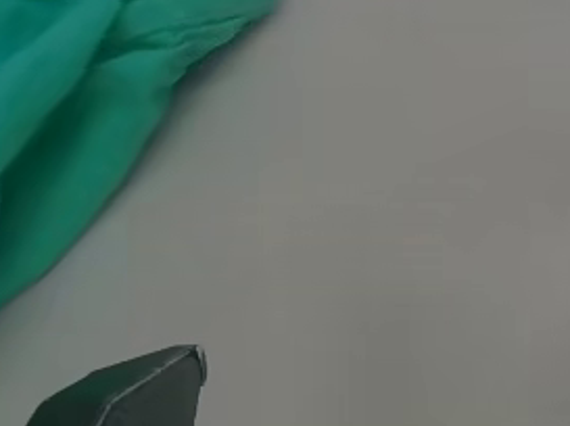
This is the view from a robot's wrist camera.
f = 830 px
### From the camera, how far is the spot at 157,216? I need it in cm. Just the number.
18.9

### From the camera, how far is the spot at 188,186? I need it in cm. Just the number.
19.3

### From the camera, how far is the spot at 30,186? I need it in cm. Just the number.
19.1

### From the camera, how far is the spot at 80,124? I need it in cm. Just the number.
19.3

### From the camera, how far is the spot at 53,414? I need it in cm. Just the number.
7.4

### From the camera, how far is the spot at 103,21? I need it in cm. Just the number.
19.3

